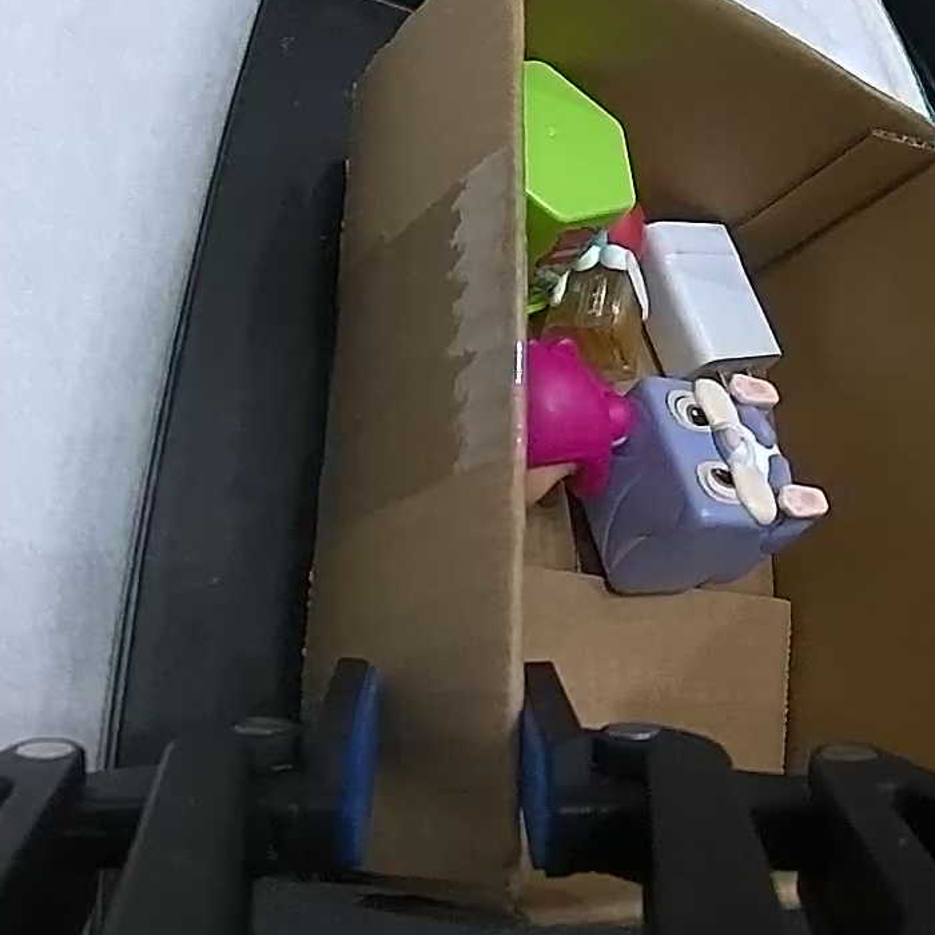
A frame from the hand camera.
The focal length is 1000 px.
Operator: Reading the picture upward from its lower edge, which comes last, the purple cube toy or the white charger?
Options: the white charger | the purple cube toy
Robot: the white charger
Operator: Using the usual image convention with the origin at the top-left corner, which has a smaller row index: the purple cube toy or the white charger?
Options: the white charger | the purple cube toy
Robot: the white charger
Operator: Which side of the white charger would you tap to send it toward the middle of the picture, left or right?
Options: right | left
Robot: right
